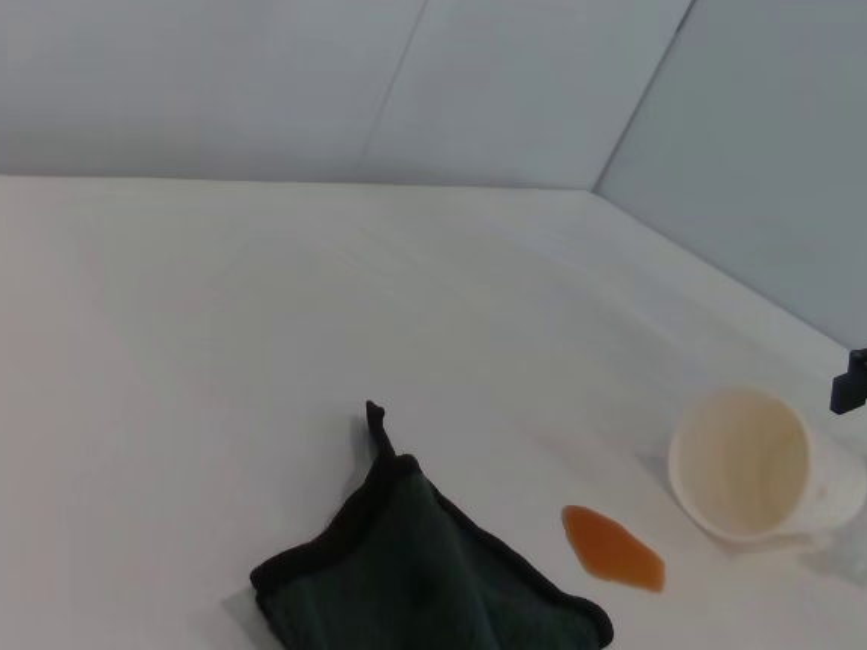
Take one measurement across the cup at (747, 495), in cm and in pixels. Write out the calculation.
Real size ≈ 7.1 cm
Edge pixels: (717, 538), (804, 419)
Size in pixels = √((804 − 717)² + (538 − 419)²) = 147 px
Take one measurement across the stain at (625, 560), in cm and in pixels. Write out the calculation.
Real size ≈ 4.7 cm
Edge pixels: (562, 524), (662, 581)
Size in pixels = √((662 − 562)² + (581 − 524)²) = 115 px
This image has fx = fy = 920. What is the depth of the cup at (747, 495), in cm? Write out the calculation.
Distance from the camera = focal length × real size ÷ size in pixels = 920 × 7.1 ÷ 147 = 44.4 cm
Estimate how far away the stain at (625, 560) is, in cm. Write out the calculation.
Distance from the camera = focal length × real size ÷ size in pixels = 920 × 4.7 ÷ 115 = 37.6 cm
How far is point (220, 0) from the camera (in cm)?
51.7
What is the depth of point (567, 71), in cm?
81.1
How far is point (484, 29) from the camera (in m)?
0.696
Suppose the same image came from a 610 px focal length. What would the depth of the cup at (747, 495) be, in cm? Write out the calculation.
Distance from the camera = focal length × real size ÷ size in pixels = 610 × 7.1 ÷ 147 = 29.5 cm
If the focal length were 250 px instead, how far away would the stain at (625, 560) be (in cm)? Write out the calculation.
Distance from the camera = focal length × real size ÷ size in pixels = 250 × 4.7 ÷ 115 = 10.2 cm
